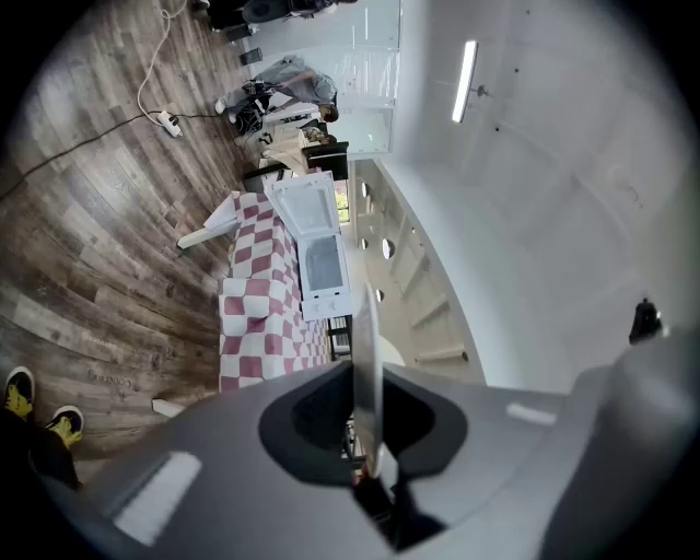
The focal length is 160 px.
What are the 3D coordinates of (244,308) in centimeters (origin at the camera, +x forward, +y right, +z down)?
(49.8, -36.9, 10.0)

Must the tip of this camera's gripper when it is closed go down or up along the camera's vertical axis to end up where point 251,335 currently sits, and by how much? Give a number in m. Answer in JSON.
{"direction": "down", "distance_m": 0.128}

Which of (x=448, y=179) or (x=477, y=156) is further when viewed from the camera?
(x=448, y=179)

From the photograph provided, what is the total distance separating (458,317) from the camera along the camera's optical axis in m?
1.639

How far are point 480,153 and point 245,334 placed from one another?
12.823 ft

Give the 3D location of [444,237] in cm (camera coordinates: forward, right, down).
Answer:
(203.3, 124.4, -56.8)

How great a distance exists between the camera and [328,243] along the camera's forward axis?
35.26 inches

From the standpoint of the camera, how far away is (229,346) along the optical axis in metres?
0.461

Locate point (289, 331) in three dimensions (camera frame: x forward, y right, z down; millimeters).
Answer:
(586, -241, 199)

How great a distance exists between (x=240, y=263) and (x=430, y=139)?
410.4 centimetres

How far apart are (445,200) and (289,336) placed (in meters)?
3.027

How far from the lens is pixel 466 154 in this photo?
2325 millimetres

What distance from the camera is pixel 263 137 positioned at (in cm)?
208.6

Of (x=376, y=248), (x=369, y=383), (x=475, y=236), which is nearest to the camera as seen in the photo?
(x=369, y=383)

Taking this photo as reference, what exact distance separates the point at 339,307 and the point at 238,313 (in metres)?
0.422

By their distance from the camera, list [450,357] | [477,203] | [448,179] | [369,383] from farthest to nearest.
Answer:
[450,357], [448,179], [477,203], [369,383]

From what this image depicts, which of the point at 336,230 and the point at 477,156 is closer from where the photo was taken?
the point at 336,230

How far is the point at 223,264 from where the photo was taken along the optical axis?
1.199 m

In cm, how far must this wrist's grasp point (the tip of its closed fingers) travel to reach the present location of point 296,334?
62.6

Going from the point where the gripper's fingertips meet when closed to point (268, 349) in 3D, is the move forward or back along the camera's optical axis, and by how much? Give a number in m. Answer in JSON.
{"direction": "forward", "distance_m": 0.338}

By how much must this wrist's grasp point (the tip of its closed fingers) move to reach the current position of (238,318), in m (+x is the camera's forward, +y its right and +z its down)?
(0.385, -0.401, 0.082)

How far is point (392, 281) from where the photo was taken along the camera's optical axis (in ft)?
19.553

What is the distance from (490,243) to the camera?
197.2 cm

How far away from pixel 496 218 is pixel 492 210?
0.198 meters

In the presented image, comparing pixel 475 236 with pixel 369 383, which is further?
pixel 475 236

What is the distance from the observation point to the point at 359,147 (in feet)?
9.539

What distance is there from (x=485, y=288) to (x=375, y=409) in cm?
223.2
